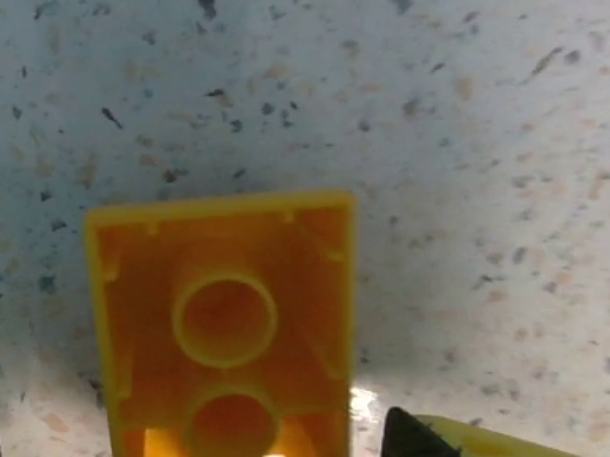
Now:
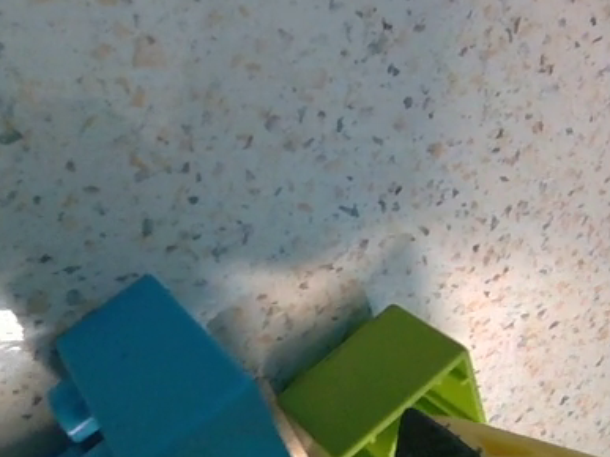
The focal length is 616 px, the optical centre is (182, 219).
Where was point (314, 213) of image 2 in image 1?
out of view
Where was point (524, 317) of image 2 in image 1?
out of view
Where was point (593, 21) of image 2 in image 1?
out of view
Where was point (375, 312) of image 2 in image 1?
out of view
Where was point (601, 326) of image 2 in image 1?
out of view
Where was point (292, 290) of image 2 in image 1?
out of view
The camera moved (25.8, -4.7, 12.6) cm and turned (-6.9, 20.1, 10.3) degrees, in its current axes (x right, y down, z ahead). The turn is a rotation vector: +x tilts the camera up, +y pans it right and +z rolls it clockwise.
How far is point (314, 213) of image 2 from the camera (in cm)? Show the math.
In image 1: out of view, so can't triangulate
Estimated depth ≈ 11.3 cm
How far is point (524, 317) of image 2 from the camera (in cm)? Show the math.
In image 1: out of view, so can't triangulate
Estimated depth ≈ 15.9 cm
